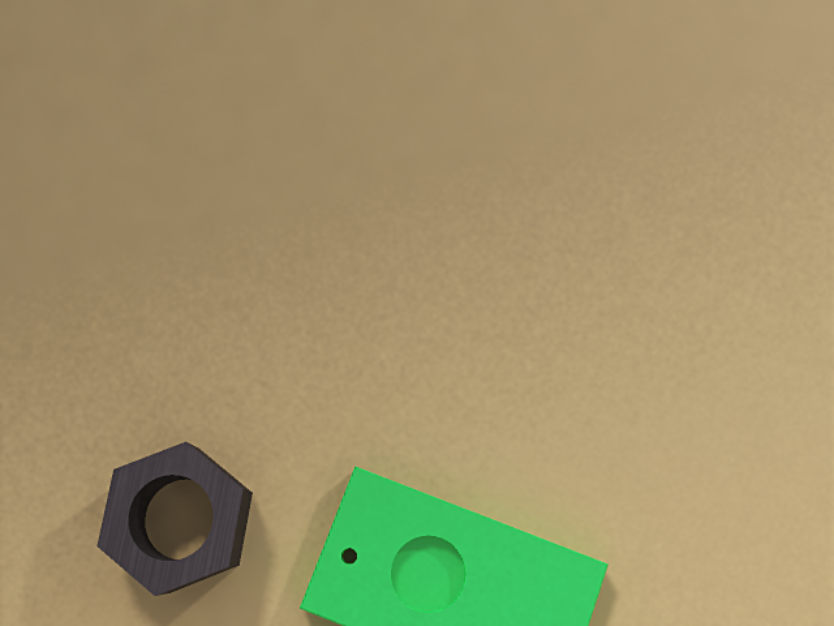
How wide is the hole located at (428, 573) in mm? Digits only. 22
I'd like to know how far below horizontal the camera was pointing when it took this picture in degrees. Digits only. 77
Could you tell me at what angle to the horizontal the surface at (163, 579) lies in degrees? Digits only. 0
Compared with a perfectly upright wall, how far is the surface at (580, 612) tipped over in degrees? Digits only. 90
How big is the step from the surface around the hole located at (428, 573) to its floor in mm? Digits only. 4
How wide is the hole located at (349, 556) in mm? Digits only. 5
